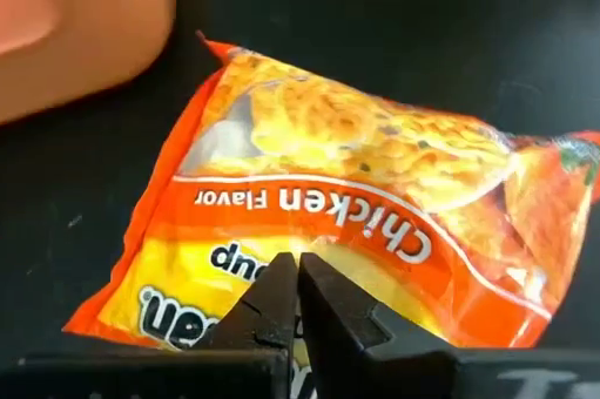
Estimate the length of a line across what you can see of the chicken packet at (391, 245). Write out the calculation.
Physical size ~ 13.3 cm
Edge pixels: (148, 187), (567, 287)
Apparent size = sqrt((567 - 148)**2 + (287 - 187)**2) = 431 px
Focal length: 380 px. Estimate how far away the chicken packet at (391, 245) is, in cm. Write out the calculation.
Distance = focal length * physical size / apparent size = 380 * 13.3 / 431 = 11.7 cm
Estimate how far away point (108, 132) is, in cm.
16.0
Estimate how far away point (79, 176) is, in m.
0.158
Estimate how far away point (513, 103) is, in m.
0.144
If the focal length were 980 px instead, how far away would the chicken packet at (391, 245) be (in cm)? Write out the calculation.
Distance = focal length * physical size / apparent size = 980 * 13.3 / 431 = 30.2 cm
